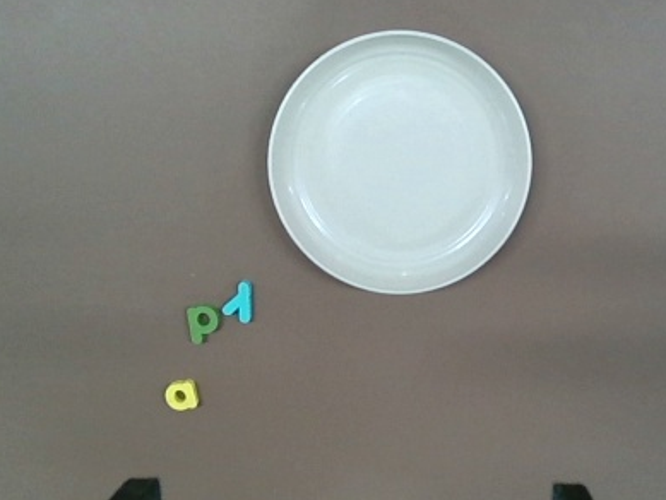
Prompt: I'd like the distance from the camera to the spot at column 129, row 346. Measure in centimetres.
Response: approx. 58.0 centimetres

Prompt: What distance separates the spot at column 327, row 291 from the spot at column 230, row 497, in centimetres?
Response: approx. 21.6 centimetres

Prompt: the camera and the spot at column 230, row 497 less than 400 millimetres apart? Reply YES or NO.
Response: NO

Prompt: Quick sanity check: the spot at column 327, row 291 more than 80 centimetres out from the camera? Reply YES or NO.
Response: NO

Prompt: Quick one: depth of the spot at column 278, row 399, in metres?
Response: approx. 0.581 metres

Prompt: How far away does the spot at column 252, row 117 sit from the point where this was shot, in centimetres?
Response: approx. 52.2 centimetres

